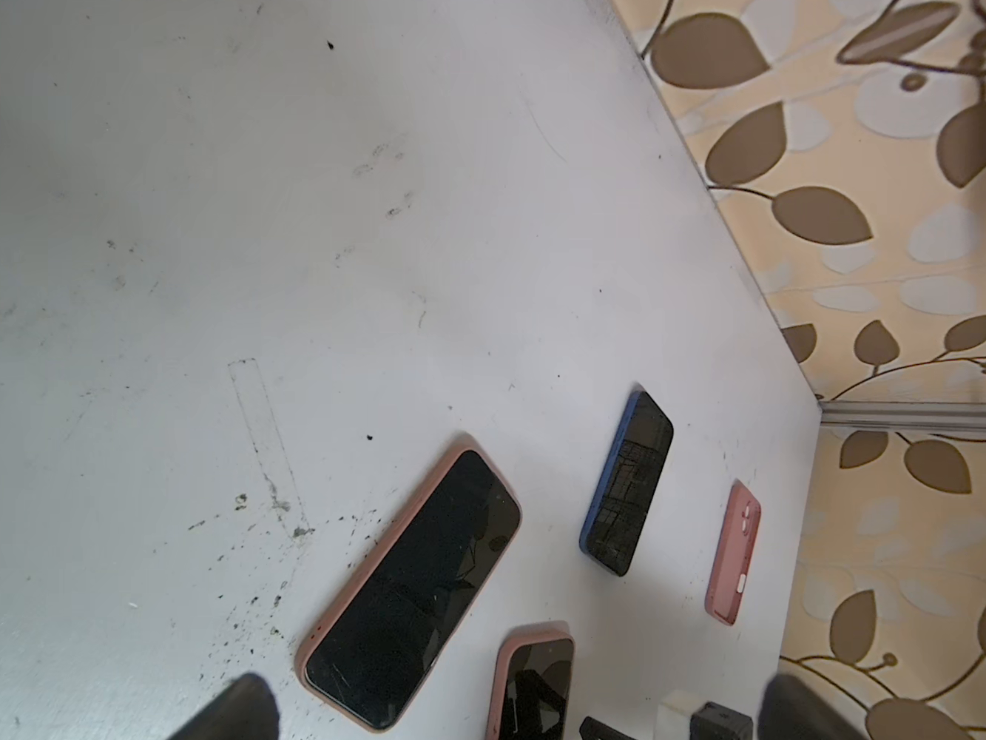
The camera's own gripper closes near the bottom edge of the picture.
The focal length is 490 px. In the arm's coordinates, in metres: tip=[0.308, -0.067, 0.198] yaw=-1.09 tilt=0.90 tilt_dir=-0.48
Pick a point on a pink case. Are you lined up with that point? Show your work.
Pink case: pixel (368, 585)
Spot straight below the gripper: (217, 544)
Offset right in the image ≈ 0.070 m
Offset up in the image ≈ -0.031 m
Image right, in the arm's axes = (cos(yaw), sin(yaw)) = (cos(-1.09), sin(-1.09)) = (0.462, -0.887)
Image up, in the arm's axes = (-sin(yaw), cos(yaw)) = (0.887, 0.462)
Move = offset right × image right + offset up × image up = 0.070 × (0.462, -0.887) + (-0.031) × (0.887, 0.462) = (0.005, -0.076) m
Target = tip + move = (0.308, -0.067) + (0.005, -0.076) = (0.313, -0.143) m
Distance to move = √(0.005² + (-0.076)²) = 0.076 m
Lined up (within 0.02 m)? 0.076 ≥ 0.02, so no
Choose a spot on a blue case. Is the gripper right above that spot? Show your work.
Blue case: pixel (629, 485)
Spot straight below the gripper: (217, 544)
Offset right in the image ≈ 0.317 m
Offset up in the image ≈ -0.001 m
Image right, in the arm's axes = (cos(yaw), sin(yaw)) = (cos(-1.09), sin(-1.09)) = (0.462, -0.887)
Image up, in the arm's axes = (-sin(yaw), cos(yaw)) = (0.887, 0.462)
Move = offset right × image right + offset up × image up = 0.317 × (0.462, -0.887) + (-0.001) × (0.887, 0.462) = (0.146, -0.282) m
Target = tip + move = (0.308, -0.067) + (0.146, -0.282) = (0.454, -0.349) m
Distance to move = √(0.146² + (-0.282)²) = 0.318 m
Lined up (within 0.02 m)? 0.318 ≥ 0.02, so no
